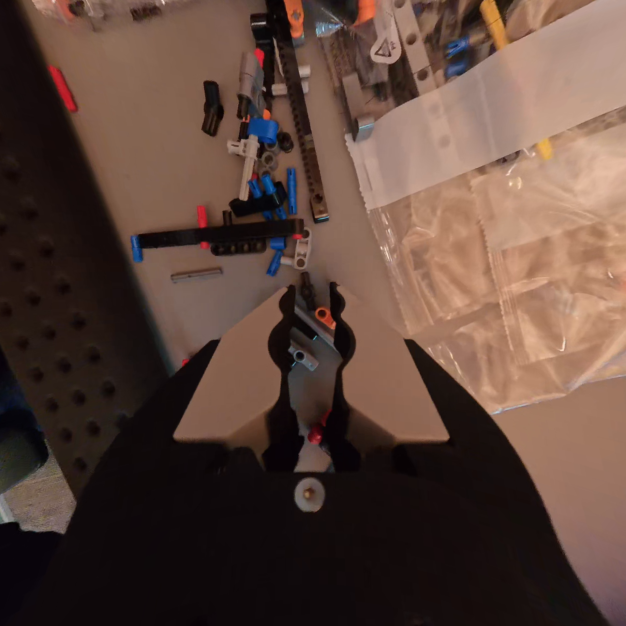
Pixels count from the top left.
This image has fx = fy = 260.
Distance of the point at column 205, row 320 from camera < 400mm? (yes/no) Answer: yes
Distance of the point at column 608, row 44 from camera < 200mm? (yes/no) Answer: yes
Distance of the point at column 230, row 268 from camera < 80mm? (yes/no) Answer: no
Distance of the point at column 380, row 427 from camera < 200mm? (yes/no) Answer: yes
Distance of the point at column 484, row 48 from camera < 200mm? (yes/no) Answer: yes
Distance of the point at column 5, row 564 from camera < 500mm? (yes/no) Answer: yes
